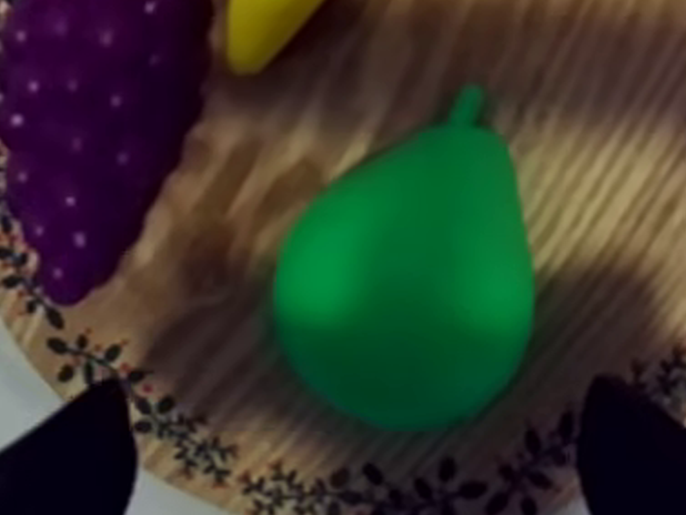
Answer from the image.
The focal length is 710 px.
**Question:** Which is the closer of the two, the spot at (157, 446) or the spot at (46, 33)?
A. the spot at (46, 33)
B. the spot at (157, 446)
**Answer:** A

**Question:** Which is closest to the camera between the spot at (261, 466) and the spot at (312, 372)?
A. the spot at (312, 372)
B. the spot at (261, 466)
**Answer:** A

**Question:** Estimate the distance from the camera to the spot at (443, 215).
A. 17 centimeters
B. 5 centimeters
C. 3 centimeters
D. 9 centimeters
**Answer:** A

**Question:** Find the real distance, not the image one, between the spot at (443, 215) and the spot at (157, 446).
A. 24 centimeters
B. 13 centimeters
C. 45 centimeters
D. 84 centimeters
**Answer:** B

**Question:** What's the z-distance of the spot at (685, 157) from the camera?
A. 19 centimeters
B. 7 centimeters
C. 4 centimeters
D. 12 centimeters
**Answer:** A

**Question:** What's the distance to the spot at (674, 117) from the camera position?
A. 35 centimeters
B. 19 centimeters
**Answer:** B

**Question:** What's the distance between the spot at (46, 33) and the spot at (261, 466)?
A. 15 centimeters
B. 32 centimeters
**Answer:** A

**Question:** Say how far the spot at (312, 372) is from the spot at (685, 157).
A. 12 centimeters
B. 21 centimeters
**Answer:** A

